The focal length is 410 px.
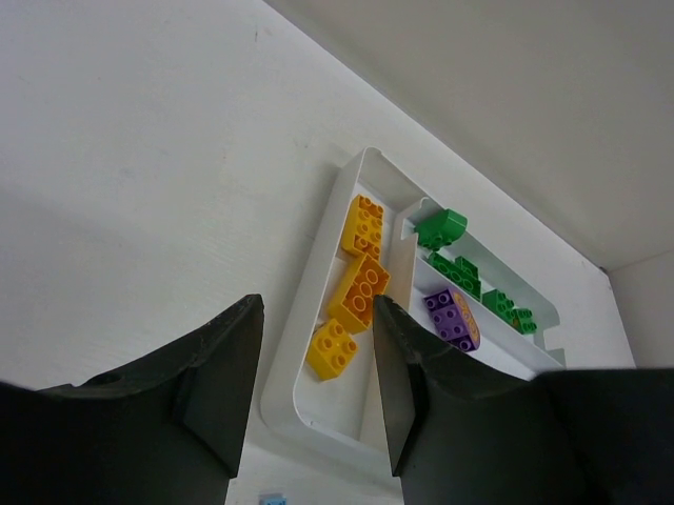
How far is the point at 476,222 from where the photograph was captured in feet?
1.843

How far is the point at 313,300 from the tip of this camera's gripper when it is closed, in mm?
142

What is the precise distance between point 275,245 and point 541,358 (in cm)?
34.8

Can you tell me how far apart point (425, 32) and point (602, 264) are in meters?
0.641

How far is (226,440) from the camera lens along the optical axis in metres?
0.101

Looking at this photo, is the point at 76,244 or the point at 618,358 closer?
the point at 76,244

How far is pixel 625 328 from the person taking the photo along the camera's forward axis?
786mm

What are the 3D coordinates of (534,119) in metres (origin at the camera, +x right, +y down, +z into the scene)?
(0.276, -0.197, 0.578)

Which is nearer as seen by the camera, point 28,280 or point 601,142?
point 28,280

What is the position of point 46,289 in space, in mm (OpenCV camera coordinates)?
(-158, 17, 220)

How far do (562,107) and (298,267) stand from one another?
1.503ft

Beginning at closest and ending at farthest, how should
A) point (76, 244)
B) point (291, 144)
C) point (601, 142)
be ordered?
point (76, 244), point (291, 144), point (601, 142)

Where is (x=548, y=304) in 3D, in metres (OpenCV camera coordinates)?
(0.265, 0.059, 0.520)

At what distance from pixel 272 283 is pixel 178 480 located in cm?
24.2

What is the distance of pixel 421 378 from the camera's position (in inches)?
2.98

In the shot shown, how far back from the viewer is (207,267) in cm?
28.4

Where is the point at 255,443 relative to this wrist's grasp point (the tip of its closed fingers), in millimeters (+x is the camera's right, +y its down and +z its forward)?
(-47, 100, 108)

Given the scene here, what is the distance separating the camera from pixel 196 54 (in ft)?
1.181

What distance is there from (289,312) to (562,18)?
0.454 metres

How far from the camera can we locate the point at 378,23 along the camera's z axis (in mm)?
488

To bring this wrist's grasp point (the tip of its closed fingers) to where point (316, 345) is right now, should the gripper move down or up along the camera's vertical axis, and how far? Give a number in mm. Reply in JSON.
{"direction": "down", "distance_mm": 45}

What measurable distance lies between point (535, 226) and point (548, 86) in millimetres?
238

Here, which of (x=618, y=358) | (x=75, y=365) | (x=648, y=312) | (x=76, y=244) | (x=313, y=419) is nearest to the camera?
(x=75, y=365)

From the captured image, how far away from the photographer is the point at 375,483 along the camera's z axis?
11.77 inches

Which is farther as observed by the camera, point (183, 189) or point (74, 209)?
point (183, 189)

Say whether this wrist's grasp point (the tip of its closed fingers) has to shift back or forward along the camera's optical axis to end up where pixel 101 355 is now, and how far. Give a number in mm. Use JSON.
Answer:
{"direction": "forward", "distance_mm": 74}

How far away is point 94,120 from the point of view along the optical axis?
275mm
